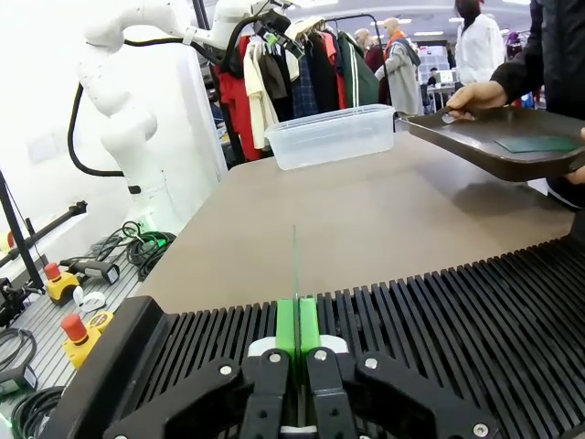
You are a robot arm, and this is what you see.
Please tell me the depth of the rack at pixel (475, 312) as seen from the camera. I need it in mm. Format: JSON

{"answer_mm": 210}

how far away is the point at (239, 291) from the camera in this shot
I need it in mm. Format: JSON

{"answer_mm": 350}

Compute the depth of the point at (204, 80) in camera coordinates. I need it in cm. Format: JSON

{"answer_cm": 226.2}

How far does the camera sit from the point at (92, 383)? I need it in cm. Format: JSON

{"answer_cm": 18.7}

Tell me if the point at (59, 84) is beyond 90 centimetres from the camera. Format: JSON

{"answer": true}

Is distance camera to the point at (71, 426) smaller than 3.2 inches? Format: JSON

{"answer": false}

